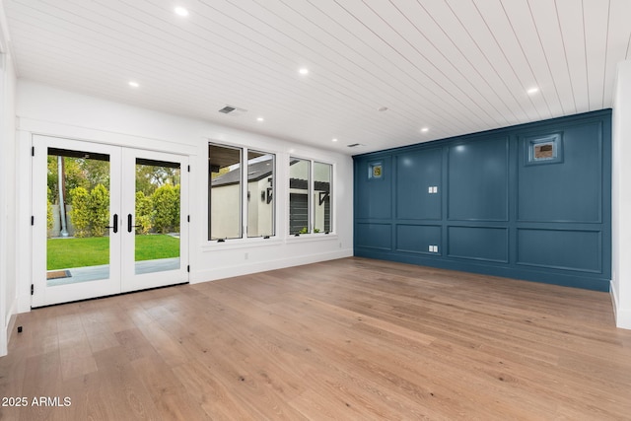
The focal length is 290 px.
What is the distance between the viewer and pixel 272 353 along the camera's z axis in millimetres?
2418

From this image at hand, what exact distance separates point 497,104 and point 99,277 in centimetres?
605

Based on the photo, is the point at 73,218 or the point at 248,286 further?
the point at 248,286

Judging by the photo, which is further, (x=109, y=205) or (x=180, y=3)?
(x=109, y=205)

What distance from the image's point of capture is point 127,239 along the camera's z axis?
4.12m

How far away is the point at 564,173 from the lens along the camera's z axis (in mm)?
4734

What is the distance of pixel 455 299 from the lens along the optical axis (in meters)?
3.92

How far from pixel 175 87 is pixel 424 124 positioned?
395cm

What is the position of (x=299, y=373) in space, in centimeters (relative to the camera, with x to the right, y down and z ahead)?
(-12, 119, 212)

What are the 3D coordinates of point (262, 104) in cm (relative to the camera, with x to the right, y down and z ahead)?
(-75, -152, 413)

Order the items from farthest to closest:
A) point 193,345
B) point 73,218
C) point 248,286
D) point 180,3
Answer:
1. point 248,286
2. point 73,218
3. point 193,345
4. point 180,3

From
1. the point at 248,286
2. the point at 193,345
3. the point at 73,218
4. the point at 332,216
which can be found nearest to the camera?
the point at 193,345

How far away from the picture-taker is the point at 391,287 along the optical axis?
179 inches

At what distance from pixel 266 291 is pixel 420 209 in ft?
13.1

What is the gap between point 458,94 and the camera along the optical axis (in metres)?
3.79

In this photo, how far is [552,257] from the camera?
4.83m

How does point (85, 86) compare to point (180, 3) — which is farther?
point (85, 86)

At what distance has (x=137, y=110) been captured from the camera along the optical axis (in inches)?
166

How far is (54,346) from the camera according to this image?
2.52 metres

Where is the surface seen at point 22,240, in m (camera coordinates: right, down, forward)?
(-3.41, 0.34, 3.36)

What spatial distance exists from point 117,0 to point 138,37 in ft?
1.51

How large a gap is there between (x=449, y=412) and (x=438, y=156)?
5.47 metres

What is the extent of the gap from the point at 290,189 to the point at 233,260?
6.69 feet
